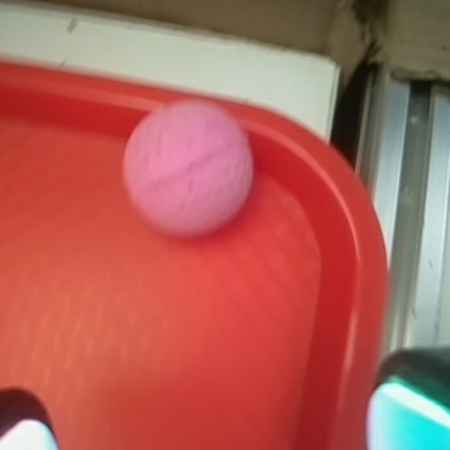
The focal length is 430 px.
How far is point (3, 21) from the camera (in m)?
0.184
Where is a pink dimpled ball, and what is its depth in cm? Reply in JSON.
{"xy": [188, 167], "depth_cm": 12.1}
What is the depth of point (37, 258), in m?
0.154
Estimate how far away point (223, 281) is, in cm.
15.4
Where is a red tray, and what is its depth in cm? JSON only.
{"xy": [84, 335], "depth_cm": 14.8}
